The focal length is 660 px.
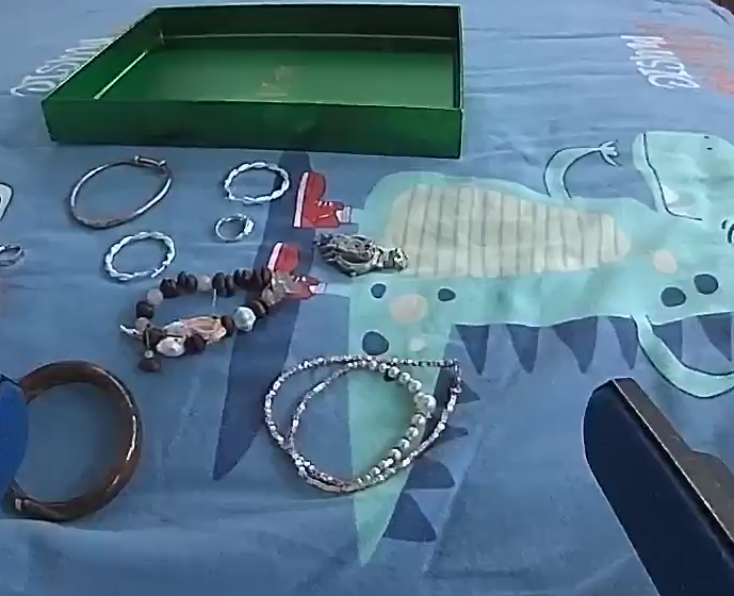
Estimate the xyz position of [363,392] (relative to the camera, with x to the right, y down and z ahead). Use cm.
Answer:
(-0.1, 4.1, 28.6)

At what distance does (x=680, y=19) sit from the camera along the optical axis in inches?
25.78

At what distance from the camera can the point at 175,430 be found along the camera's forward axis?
0.904ft

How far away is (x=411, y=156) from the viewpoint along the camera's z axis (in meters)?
0.413

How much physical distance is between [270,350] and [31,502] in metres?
0.129

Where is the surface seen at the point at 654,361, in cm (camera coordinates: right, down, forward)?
(13.2, 3.3, 28.3)

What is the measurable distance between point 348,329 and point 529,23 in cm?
46.1

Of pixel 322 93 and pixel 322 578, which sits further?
pixel 322 93

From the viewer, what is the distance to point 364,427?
27.5 cm

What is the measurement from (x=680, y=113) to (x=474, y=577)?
381 millimetres

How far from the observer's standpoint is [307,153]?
0.417 meters

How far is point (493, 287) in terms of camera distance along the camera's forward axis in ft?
1.061

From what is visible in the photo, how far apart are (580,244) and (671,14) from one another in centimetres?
51.1

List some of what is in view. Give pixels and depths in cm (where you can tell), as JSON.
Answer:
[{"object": "green tray", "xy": [258, 126], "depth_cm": 41.2}, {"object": "bead strands", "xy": [358, 425]}]

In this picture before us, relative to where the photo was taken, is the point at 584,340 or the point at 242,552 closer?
the point at 242,552

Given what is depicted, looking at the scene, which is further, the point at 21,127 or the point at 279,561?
the point at 21,127

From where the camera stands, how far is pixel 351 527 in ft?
0.798

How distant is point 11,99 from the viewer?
0.507 meters
